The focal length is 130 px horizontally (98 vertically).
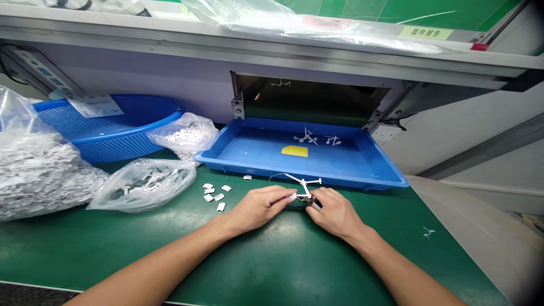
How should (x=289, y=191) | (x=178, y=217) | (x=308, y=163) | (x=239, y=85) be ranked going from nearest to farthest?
(x=289, y=191) → (x=178, y=217) → (x=308, y=163) → (x=239, y=85)

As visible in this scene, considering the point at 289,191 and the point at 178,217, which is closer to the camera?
the point at 289,191

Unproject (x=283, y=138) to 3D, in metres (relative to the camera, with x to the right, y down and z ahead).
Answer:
(0.026, -0.079, 0.576)

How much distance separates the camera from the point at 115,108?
20.57 inches

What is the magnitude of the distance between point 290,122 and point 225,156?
14.25 inches

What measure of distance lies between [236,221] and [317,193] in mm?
174

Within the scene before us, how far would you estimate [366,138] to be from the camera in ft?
1.791

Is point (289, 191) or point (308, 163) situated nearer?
point (289, 191)

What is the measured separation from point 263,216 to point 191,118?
0.390m

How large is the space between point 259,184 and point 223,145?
0.228 m

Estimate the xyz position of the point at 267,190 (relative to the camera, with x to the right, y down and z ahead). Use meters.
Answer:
(-0.019, 0.095, 0.255)

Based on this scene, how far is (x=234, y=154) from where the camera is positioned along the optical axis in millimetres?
475

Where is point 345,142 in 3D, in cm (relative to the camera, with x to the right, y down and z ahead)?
(30.7, -6.4, 60.9)

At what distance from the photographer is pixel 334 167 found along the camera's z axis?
0.460 m

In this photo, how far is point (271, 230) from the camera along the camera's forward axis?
0.290 m

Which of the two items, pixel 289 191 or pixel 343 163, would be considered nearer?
pixel 289 191

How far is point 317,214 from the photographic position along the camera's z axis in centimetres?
27.2

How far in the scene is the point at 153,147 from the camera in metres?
0.427

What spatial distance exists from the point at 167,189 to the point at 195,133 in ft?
0.719

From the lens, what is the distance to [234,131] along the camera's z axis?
0.553 meters

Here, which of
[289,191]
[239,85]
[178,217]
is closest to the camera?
[289,191]

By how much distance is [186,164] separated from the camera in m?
0.382

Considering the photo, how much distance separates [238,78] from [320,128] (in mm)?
465
